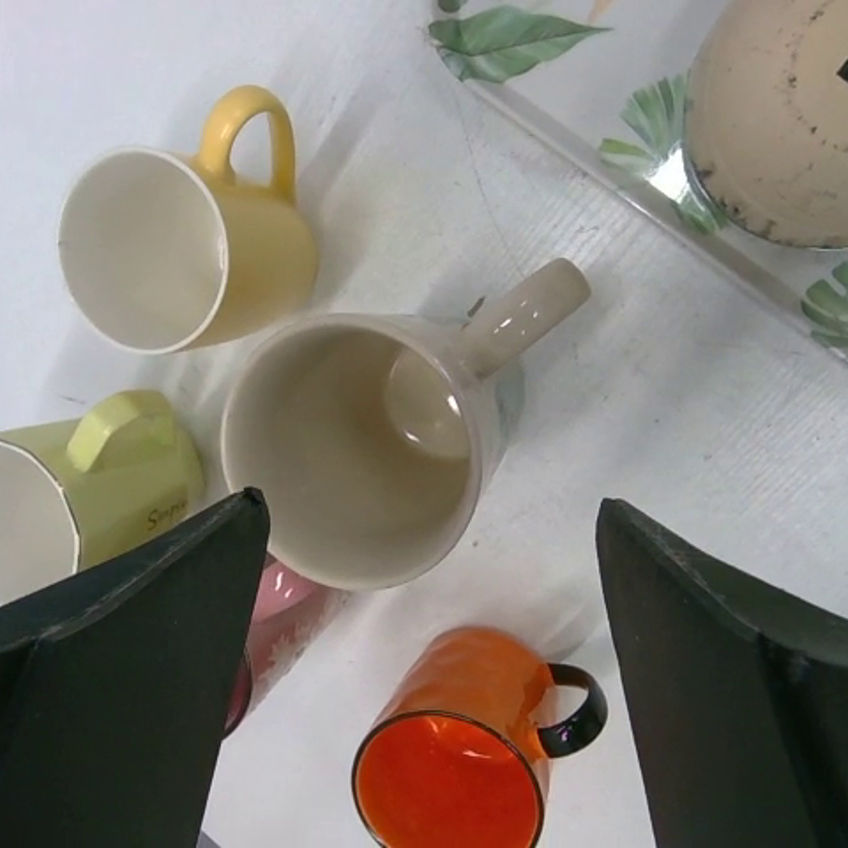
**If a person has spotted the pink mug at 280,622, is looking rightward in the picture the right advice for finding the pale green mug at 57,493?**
No.

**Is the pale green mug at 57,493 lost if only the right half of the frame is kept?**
Yes.

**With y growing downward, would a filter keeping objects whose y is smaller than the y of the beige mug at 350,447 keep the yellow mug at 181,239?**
Yes.

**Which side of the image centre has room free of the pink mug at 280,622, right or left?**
Right.

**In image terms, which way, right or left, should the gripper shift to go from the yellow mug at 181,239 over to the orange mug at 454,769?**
Right.

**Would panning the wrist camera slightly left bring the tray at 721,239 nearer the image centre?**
No.

